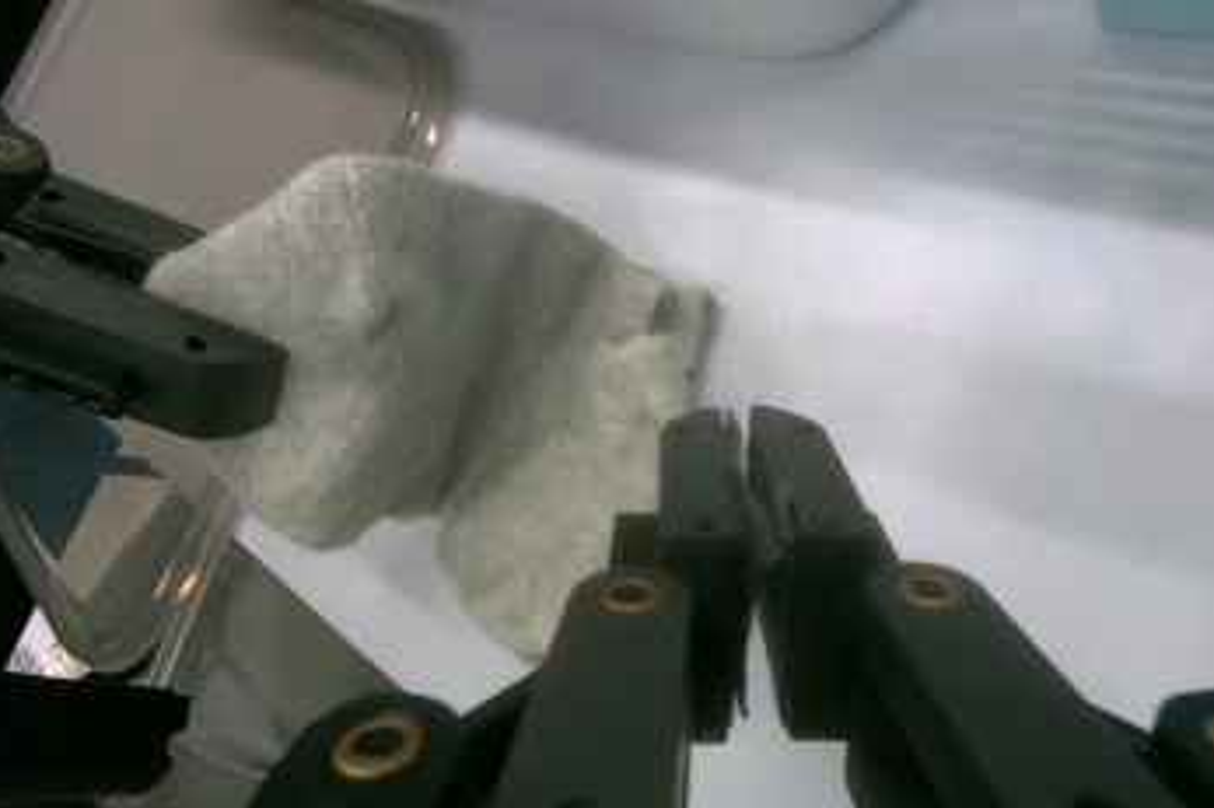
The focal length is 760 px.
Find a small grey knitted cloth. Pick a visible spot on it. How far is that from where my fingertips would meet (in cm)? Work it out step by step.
Where the fingertips would meet: at (727, 464), depth ≈ 11.2 cm
Small grey knitted cloth: at (495, 351), depth ≈ 15.4 cm
Forward = object depth - fingertip depth = 15.4 - 11.2 = 4.2 cm
Right of the fingertips ≈ -4.3 cm
Down from the fingertips ≈ -2.0 cm
Total distance = √(forward² + right² + down²) = √(4.2² + (-4.3)² + (-2.0)²) = 6.3 cm
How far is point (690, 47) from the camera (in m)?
0.186
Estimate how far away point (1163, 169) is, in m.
0.134
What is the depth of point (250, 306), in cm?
11.9
